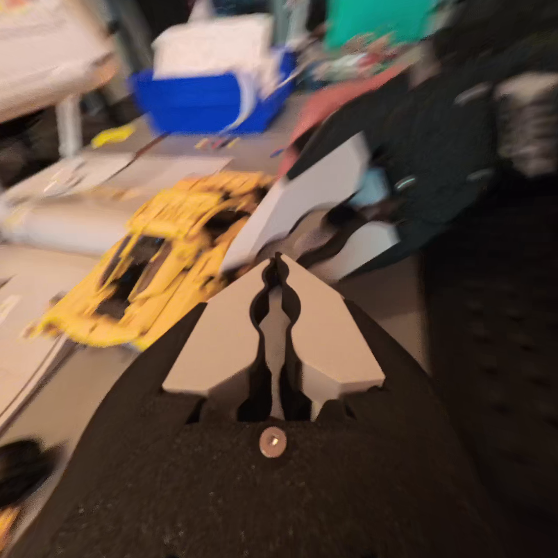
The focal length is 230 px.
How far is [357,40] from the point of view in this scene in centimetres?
94.8

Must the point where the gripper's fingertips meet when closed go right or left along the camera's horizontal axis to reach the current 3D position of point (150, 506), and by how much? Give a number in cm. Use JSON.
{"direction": "left", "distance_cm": 2.3}

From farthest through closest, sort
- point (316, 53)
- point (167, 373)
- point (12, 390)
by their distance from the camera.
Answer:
point (316, 53)
point (12, 390)
point (167, 373)

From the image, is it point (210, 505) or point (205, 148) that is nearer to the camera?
point (210, 505)

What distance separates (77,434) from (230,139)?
0.513m

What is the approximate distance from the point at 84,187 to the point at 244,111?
305 mm

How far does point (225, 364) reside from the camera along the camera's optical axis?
0.070 m

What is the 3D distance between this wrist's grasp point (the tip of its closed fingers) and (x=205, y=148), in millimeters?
423

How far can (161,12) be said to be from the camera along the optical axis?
105.0cm

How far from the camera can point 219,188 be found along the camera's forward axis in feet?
0.898

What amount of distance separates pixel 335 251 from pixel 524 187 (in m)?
0.250

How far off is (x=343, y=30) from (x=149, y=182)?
121.7cm

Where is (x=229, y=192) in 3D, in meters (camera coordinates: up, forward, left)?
(0.101, 0.273, 0.057)

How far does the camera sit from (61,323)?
0.525ft

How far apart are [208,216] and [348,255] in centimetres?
12.0

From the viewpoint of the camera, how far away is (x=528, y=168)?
9.7cm

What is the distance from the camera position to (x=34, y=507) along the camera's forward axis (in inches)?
5.37

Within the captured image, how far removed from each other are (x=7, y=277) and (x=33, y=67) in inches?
10.88

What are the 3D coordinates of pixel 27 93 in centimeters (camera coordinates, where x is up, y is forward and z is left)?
(22.4, 28.3, 30.4)

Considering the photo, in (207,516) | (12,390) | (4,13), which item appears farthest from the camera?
(4,13)

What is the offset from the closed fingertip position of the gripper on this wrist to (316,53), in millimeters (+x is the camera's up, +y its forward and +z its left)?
(987, 889, -166)

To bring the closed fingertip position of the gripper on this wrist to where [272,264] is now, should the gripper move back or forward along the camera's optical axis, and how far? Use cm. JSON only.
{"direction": "back", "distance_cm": 3.0}

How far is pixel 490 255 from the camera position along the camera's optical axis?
7.89 inches

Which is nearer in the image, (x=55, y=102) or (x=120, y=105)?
(x=55, y=102)

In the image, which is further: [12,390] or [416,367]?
[12,390]

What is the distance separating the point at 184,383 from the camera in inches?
2.57

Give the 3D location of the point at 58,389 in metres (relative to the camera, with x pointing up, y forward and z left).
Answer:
(-0.085, 0.181, 0.170)
